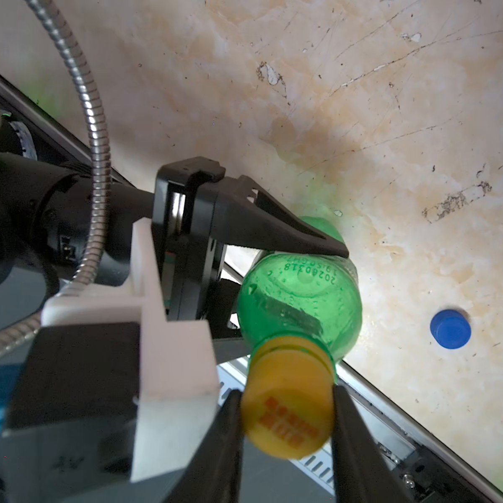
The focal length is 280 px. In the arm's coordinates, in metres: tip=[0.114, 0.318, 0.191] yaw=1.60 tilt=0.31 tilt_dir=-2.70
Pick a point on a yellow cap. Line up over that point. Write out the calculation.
Yellow cap: pixel (286, 402)
Spot straight below the gripper: (289, 408)
Gap right in the picture: about 0.000 m
Gap up in the picture: about 0.013 m
Picture right, in the arm's axes = (cos(yaw), sin(yaw)) = (cos(1.60), sin(1.60)) = (-0.029, 1.000)
Picture up, in the arm's axes = (-sin(yaw), cos(yaw)) = (-1.000, -0.029)
Move = gap right * picture right + gap up * picture up = 0.000 * (-0.029, 1.000) + 0.013 * (-1.000, -0.029) = (-0.013, 0.000) m
Target = tip + move = (0.114, 0.318) + (-0.013, 0.000) = (0.101, 0.318) m
Length of the move = sqrt((-0.013)^2 + 0.000^2) = 0.013 m
Already lined up (within 0.02 m)? 0.013 < 0.02, so yes
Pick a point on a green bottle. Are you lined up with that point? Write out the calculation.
Green bottle: pixel (300, 309)
Spot straight below the gripper: (289, 408)
Gap right in the picture: about 0.000 m
Gap up in the picture: about 0.020 m
Picture right, in the arm's axes = (cos(yaw), sin(yaw)) = (cos(1.60), sin(1.60)) = (-0.029, 1.000)
Picture up, in the arm's axes = (-sin(yaw), cos(yaw)) = (-1.000, -0.029)
Move = gap right * picture right + gap up * picture up = 0.000 * (-0.029, 1.000) + 0.020 * (-1.000, -0.029) = (-0.020, -0.001) m
Target = tip + move = (0.114, 0.318) + (-0.020, -0.001) = (0.094, 0.317) m
Length of the move = sqrt((-0.020)^2 + (-0.001)^2) = 0.02002 m
Lined up (within 0.02 m)? 0.02002 >= 0.02, so no
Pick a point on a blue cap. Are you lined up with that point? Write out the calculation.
Blue cap: pixel (451, 330)
Spot straight below the gripper: (289, 408)
Gap right in the picture: about 0.127 m
Gap up in the picture: about -0.049 m (measured in the arm's xy plane; from this camera angle, the point appears above the landing spot)
Picture right, in the arm's axes = (cos(yaw), sin(yaw)) = (cos(1.60), sin(1.60)) = (-0.029, 1.000)
Picture up, in the arm's axes = (-sin(yaw), cos(yaw)) = (-1.000, -0.029)
Move = gap right * picture right + gap up * picture up = 0.127 * (-0.029, 1.000) + (-0.049) * (-1.000, -0.029) = (0.045, 0.128) m
Target = tip + move = (0.114, 0.318) + (0.045, 0.128) = (0.159, 0.446) m
Length of the move = sqrt(0.045^2 + 0.128^2) = 0.136 m
Lined up (within 0.02 m)? 0.136 >= 0.02, so no
